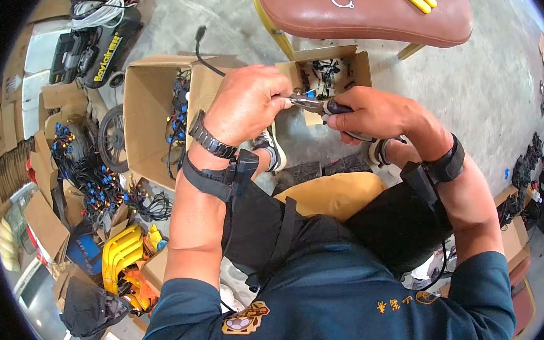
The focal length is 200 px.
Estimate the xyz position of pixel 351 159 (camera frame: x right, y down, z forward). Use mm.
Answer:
(288, -38, 668)

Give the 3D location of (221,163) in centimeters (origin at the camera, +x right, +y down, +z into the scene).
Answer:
(-6.2, -0.8, 23.6)

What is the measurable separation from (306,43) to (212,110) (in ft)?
1.865

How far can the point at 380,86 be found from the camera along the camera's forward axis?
597mm

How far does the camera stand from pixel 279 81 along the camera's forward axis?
0.210m

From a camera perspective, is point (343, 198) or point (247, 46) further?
point (247, 46)

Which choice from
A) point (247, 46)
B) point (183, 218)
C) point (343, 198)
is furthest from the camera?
point (247, 46)

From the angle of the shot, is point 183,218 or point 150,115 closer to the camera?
point 183,218

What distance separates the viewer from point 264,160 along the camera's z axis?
64.8cm

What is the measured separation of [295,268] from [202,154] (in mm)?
250

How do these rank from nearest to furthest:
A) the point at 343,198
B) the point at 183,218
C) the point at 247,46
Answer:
the point at 183,218, the point at 343,198, the point at 247,46

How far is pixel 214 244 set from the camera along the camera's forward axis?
11.50 inches

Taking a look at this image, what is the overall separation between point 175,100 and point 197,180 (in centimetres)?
70.6

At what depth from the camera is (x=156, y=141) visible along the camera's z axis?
71.9 cm

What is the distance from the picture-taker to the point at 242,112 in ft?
0.675

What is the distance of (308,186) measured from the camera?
515 millimetres

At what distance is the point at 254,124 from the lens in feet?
0.718

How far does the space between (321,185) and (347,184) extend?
0.233 ft

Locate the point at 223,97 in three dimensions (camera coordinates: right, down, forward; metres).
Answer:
(-0.057, -0.083, 0.211)

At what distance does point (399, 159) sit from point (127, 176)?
1310 mm

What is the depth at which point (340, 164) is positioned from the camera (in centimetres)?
68.2

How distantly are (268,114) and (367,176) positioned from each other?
1.118 ft
